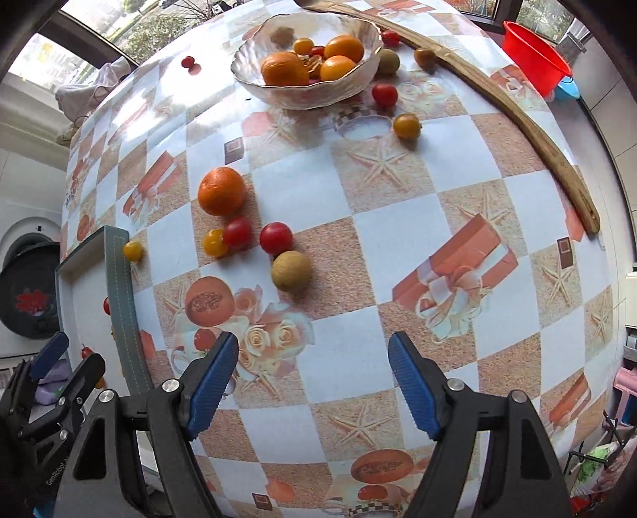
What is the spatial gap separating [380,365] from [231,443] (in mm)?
160

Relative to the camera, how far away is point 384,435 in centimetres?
15.3

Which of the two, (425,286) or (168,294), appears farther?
(168,294)

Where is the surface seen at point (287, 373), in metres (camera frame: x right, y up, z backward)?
(-0.019, -0.076, -0.172)

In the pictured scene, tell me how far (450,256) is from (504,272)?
0.159 ft

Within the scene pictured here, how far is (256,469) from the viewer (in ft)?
0.57

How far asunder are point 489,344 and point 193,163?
29.7 centimetres

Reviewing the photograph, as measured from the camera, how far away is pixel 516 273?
0.14 meters

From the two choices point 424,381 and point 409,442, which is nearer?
point 424,381

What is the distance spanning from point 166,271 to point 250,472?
21.4cm

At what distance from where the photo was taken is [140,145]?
225 mm

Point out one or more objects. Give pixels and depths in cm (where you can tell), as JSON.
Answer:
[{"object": "curved wooden stick", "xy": [516, 119]}, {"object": "checkered tablecloth", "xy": [398, 223], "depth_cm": 15.9}, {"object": "rough tan fruit", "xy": [290, 270], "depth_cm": 15.1}, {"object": "small yellow tomato", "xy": [213, 242], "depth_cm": 17.1}, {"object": "rippled glass bowl", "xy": [255, 85]}]

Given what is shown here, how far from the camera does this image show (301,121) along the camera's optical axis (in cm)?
17.7

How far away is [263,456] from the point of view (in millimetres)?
173

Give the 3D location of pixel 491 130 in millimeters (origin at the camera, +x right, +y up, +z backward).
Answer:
(154, 122, -141)

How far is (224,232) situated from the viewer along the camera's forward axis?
16.8 centimetres

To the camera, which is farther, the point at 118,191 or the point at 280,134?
the point at 118,191

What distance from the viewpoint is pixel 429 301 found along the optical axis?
0.498 ft
